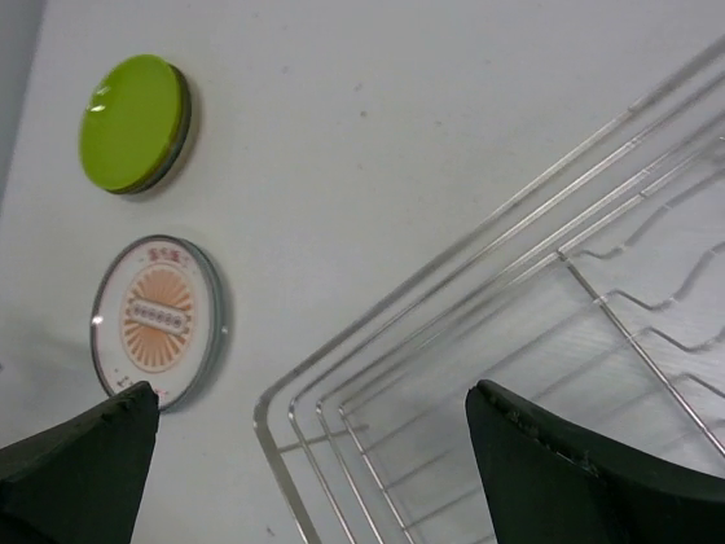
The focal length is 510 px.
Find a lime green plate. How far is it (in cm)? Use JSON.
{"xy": [135, 123], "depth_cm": 54.0}
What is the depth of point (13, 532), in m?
0.078
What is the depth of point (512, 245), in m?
0.362
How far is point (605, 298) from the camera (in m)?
0.328
